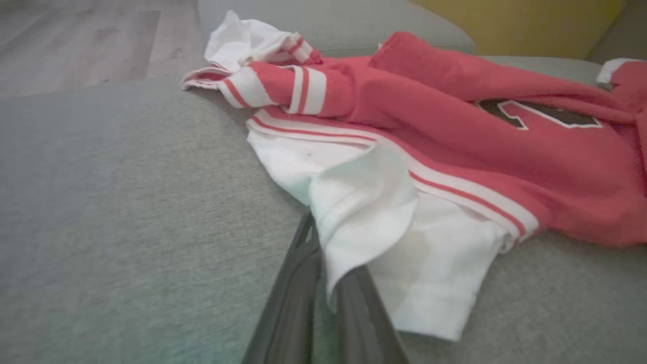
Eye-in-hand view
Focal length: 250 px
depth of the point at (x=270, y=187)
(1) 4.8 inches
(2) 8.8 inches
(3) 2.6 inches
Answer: 1
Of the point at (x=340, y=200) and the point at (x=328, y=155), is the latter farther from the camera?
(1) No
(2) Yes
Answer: 2
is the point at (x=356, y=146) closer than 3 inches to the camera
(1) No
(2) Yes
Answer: 1
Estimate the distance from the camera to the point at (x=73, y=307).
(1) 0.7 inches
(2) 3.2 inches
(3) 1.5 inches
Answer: 2
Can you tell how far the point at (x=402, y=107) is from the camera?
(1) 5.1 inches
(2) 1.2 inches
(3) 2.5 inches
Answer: 1
